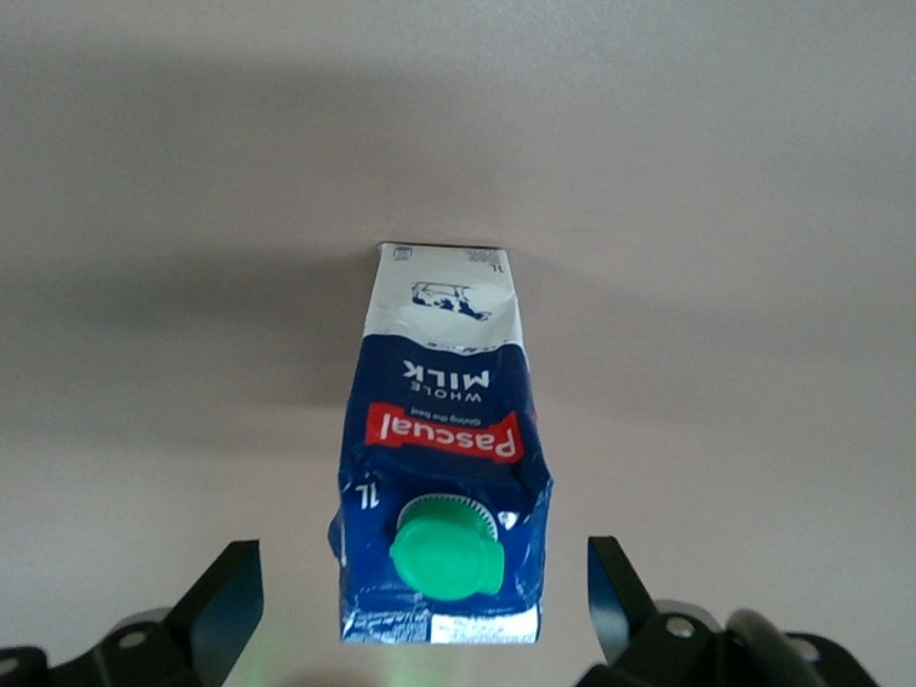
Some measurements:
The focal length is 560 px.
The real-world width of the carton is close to 0.064 meters.
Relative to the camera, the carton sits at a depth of 0.177 meters.
